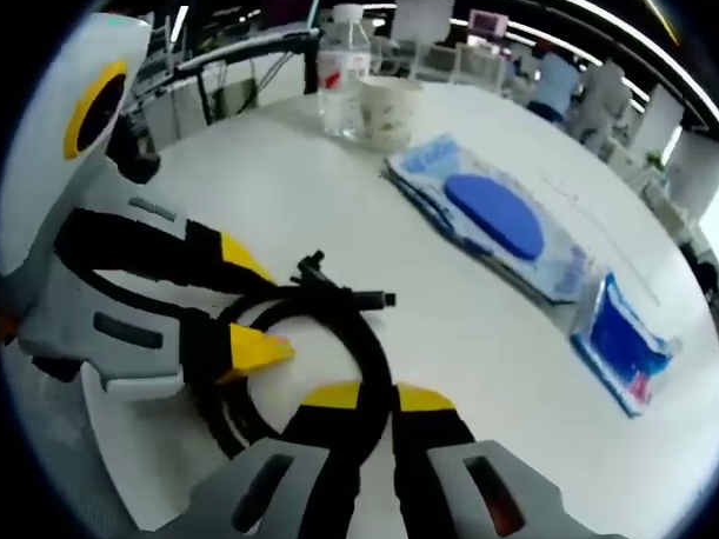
Question: What is the direct line distance between the spot at pixel (361, 142) and the spot at pixel (275, 121) in mm?
Answer: My estimate is 162 mm.

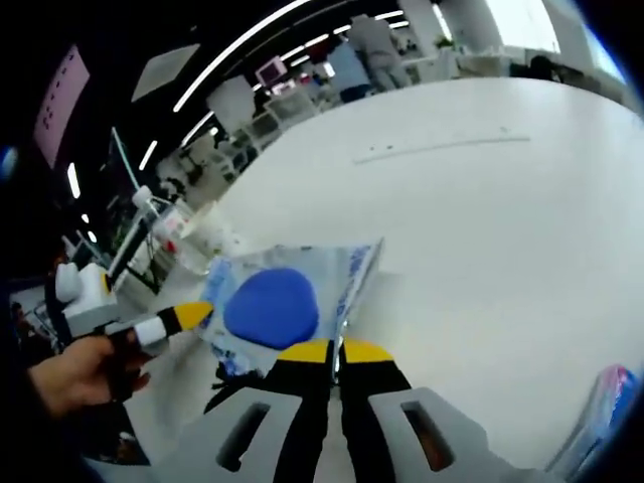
Question: What is the direct line distance between the spot at pixel (429, 73) and the spot at pixel (264, 180) in mm?
Answer: My estimate is 2766 mm.

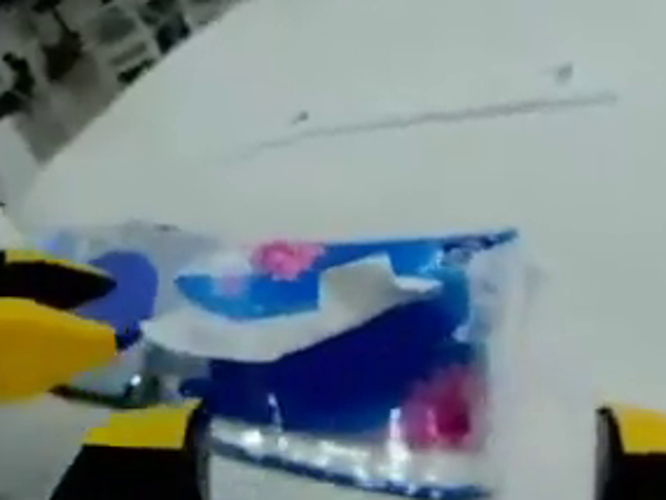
Question: What is the direct line distance between the spot at pixel (132, 122) and the spot at pixel (75, 190) in mm?
Answer: My estimate is 140 mm.

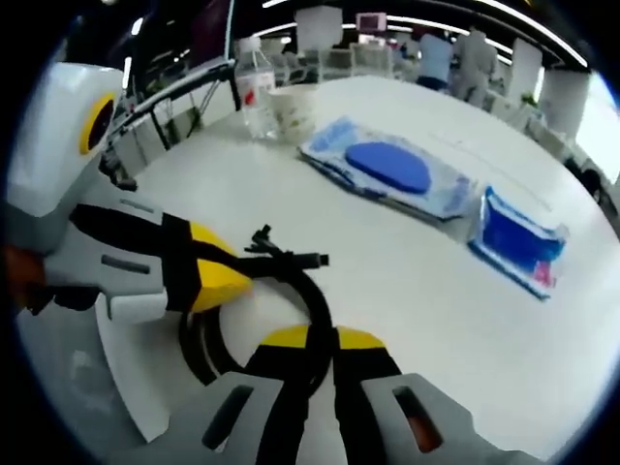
Question: What is the direct line distance between the spot at pixel (311, 132) and the spot at pixel (465, 224) in mm?
Answer: My estimate is 244 mm.

